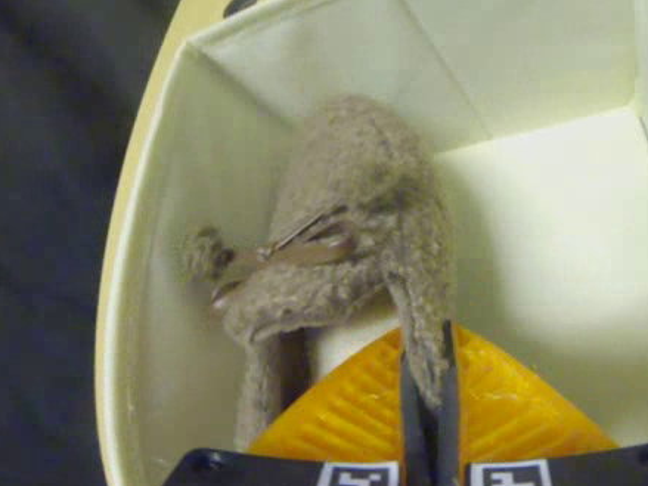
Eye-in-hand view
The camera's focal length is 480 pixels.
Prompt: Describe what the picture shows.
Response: A gripper is pinching part of a fuzzy grayish-brown item that sits against the side of a pale, otherwise empty-looking bin.

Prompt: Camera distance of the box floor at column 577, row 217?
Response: ~23.8 centimetres

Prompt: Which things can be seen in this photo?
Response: A fuzzy grayish-brown item with shiny brown parts, a pale bin, and a gripper with orange-yellow fingers and black-and-white markers.

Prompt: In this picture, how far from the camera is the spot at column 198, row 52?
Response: ~19.2 centimetres

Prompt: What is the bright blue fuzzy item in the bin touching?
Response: The fuzzy item is grayish-brown, not blue; it touches the bin and the gripper.

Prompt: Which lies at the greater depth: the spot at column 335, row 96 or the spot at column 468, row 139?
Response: the spot at column 468, row 139

